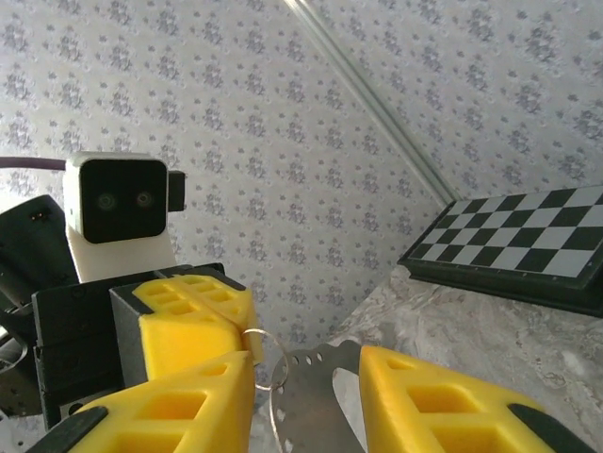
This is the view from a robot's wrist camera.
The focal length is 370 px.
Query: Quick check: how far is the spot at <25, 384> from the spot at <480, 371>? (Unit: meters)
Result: About 0.447 meters
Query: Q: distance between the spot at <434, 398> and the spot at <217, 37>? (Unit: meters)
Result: About 0.827 meters
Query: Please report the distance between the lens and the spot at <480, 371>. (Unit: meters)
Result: About 0.436 meters
